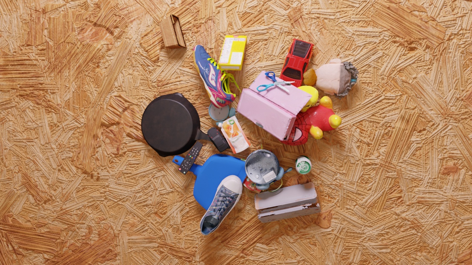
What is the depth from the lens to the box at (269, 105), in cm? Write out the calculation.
Edge pixels: (242, 89), (294, 122)
True span parallel to the image plane ≈ 20.0 cm
Span in pixels = √((294 - 242)² + (122 - 89)²) = 62 px
Focal length ≈ 340 px
Depth = focal length · true span / span in pixels = 340 · 20.0 / 62 = 109.7 cm
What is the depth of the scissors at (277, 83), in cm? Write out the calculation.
Edge pixels: (256, 88), (294, 81)
True span parallel to the image plane ≈ 12.6 cm
Span in pixels = √((294 - 256)² + (88 - 81)²) = 39 px
Depth = focal length · true span / span in pixels = 340 · 12.6 / 39 = 109.8 cm
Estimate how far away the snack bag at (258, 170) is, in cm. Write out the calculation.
Edge pixels: (260, 149), (260, 190)
True span parallel to the image plane ≈ 14.5 cm
Span in pixels = 190 - 149 = 41 px
Depth = focal length · true span / span in pixels = 340 · 14.5 / 41 = 120.2 cm
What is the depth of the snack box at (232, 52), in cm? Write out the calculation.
Edge pixels: (235, 35), (228, 70)
True span parallel to the image plane ≈ 12.0 cm
Span in pixels = √((235 - 228)² + (70 - 35)²) = 36 px
Depth = focal length · true span / span in pixels = 340 · 12.0 / 36 = 113.3 cm
